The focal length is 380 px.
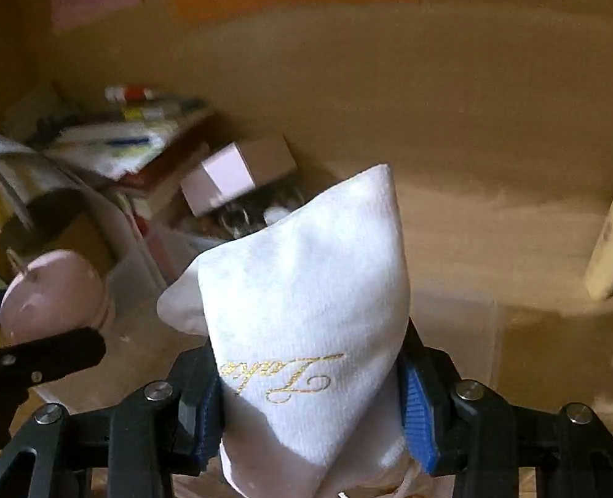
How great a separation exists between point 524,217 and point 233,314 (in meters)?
0.285

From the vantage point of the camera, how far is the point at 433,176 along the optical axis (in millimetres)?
297

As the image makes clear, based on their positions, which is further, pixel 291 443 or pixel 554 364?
pixel 554 364

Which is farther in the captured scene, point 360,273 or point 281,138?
point 281,138

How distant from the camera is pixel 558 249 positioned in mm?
291

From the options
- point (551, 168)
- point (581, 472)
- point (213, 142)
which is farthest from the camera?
point (213, 142)

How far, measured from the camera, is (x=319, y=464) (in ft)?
0.286

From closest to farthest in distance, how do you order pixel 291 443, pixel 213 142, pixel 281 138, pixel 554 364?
pixel 291 443 < pixel 554 364 < pixel 281 138 < pixel 213 142

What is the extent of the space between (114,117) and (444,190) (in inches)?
11.93

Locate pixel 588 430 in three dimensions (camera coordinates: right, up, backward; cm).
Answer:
(6.0, -4.0, -5.8)

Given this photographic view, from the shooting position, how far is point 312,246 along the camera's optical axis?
3.60 inches

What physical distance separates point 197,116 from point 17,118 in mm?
236

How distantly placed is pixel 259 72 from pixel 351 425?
279mm

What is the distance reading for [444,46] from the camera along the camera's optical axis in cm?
22.4

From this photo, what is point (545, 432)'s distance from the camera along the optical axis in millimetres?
65

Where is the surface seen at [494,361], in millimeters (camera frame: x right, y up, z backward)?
(92, -57, -165)

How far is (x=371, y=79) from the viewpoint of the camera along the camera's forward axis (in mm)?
261

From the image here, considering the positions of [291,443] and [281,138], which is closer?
[291,443]

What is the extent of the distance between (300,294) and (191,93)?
0.299 metres

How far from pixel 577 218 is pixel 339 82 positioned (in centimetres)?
23.3

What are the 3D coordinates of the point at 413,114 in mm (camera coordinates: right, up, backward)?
(82, 102, -268)

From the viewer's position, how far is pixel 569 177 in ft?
0.813

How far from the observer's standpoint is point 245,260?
99 mm
